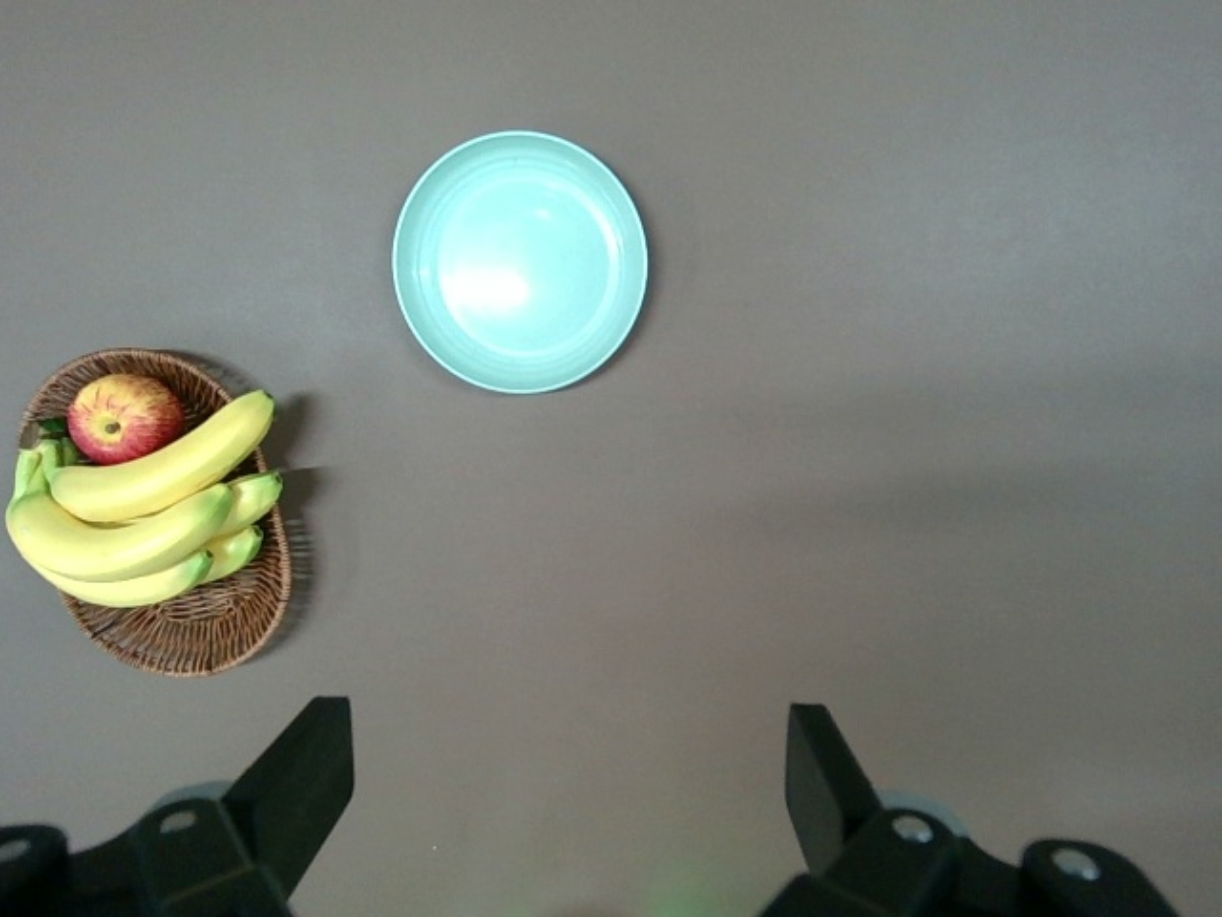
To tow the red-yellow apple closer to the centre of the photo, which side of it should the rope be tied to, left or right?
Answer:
right
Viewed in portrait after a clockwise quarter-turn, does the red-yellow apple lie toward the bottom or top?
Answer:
top
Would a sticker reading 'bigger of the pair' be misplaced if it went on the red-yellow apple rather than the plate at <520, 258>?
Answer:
yes
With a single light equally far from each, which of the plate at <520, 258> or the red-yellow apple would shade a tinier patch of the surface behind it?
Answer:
the red-yellow apple
